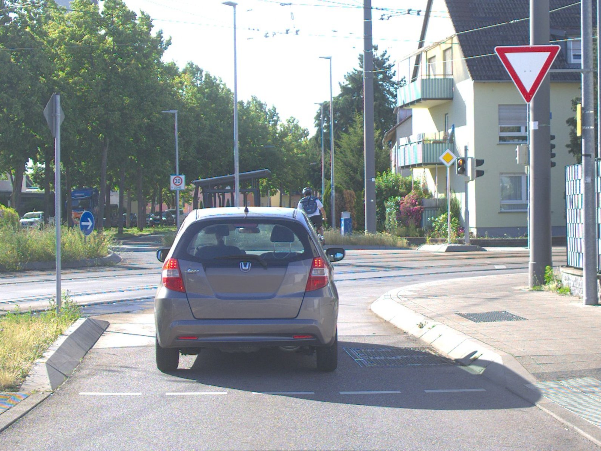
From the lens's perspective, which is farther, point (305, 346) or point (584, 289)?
point (584, 289)

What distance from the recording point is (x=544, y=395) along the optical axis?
10.4m

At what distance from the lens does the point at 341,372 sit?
11.4 m

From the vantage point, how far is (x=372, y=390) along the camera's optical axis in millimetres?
10899

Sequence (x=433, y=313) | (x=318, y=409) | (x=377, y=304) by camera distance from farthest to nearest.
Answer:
(x=377, y=304)
(x=433, y=313)
(x=318, y=409)

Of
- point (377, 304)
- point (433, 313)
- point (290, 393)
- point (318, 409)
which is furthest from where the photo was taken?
point (377, 304)

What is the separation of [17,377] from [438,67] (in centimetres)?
5030

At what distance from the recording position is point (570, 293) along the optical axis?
18432mm

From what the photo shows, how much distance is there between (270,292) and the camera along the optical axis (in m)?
10.9

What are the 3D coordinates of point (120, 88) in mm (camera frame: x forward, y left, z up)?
(66837, 9388, 7091)

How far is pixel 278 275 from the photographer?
36.2ft

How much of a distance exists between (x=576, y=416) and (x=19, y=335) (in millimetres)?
6150

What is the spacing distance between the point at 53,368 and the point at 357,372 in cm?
279

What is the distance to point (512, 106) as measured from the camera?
5198 centimetres

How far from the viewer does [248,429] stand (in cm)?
896

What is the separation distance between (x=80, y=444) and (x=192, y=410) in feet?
5.12

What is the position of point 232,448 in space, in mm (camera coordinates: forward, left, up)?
(8289, 436, -1427)

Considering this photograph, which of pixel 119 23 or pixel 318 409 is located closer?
pixel 318 409

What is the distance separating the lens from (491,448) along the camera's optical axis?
8.28 meters

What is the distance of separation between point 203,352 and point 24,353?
7.35 ft

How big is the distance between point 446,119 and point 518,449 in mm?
50542

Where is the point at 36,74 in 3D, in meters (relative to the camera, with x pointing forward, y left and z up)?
(59.19, 12.15, 6.91)

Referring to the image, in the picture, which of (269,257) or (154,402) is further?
(269,257)
